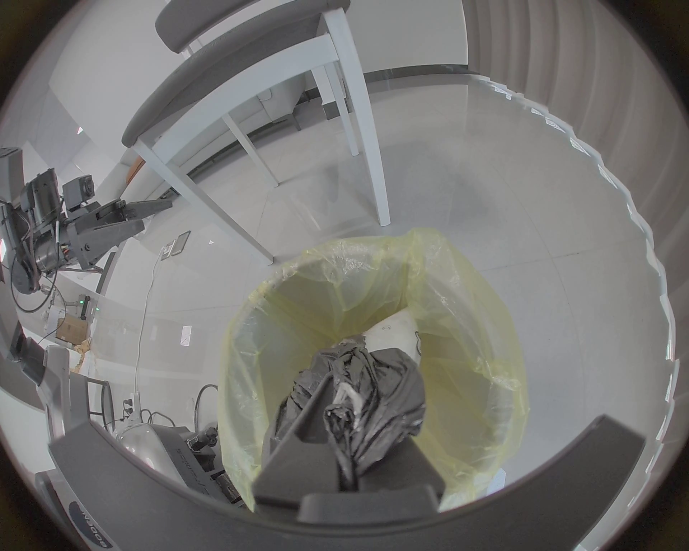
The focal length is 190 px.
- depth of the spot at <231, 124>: 17.0 in.
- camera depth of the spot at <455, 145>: 18.6 in.
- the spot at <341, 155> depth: 24.2 in.
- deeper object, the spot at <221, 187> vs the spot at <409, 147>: The spot at <221, 187>.
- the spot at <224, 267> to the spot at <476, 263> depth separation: 9.4 in.
